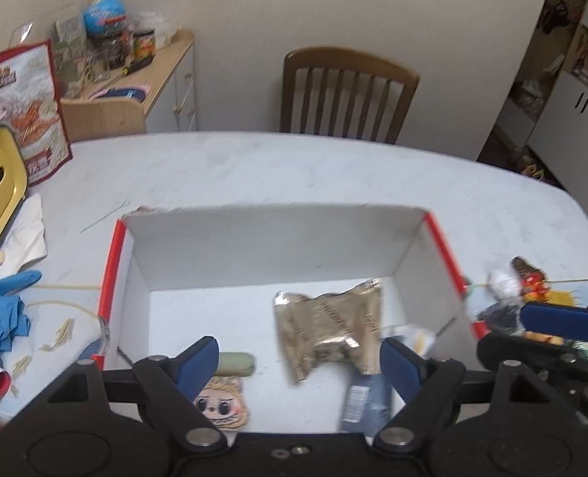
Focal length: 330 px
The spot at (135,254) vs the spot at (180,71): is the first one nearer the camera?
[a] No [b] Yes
[b]
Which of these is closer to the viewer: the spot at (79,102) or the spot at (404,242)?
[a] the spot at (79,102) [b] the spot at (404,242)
[b]
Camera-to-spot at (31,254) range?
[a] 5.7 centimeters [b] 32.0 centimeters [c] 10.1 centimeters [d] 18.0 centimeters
[b]
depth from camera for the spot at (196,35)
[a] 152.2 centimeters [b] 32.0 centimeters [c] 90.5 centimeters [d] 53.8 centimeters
[c]
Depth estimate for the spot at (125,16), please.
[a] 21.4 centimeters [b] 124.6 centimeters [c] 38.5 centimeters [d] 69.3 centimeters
[d]
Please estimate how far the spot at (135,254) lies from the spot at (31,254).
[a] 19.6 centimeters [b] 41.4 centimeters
[a]
